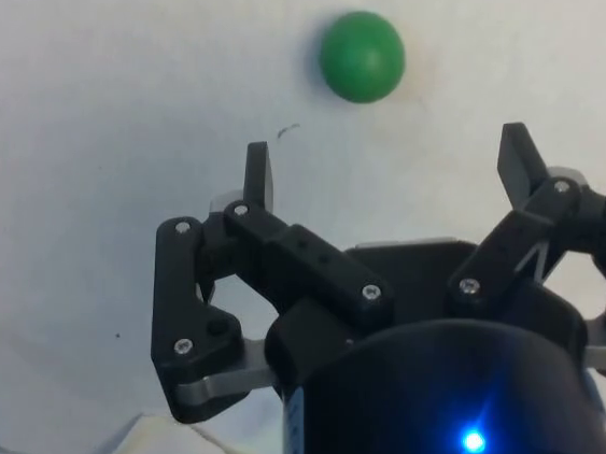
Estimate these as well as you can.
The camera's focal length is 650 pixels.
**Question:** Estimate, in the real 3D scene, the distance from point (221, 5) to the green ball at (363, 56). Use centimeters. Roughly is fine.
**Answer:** 8

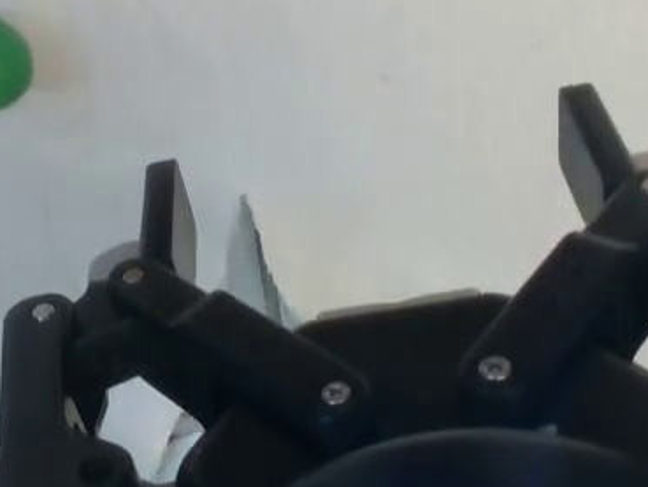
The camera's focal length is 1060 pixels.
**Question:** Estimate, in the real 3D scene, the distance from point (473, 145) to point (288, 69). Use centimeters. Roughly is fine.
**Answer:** 11

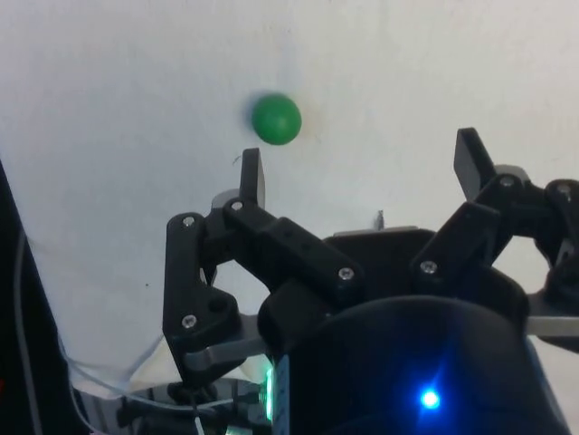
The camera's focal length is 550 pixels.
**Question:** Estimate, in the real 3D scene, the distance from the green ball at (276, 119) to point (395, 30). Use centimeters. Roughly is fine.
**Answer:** 12

